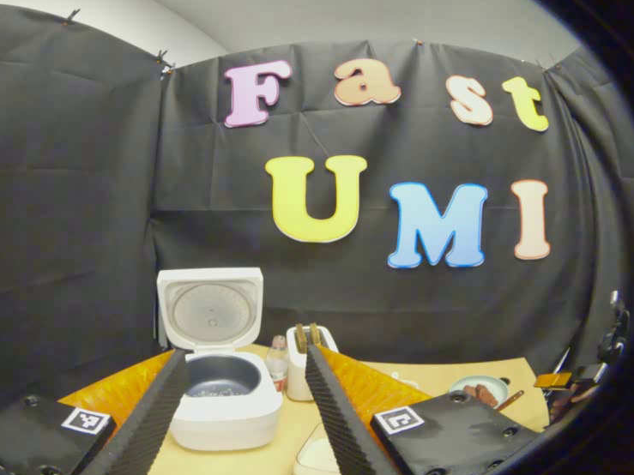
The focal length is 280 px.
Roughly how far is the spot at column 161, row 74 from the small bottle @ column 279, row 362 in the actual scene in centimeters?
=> 156.9
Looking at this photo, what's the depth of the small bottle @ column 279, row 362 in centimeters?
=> 67.6
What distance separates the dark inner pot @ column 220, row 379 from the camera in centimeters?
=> 66.6
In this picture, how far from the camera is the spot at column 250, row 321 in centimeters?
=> 68.1
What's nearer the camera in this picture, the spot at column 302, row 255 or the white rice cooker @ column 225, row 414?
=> white rice cooker @ column 225, row 414
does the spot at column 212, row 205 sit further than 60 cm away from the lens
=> yes
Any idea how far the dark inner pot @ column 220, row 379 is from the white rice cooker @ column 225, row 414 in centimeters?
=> 29.9
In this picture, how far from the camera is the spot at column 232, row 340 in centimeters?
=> 69.9
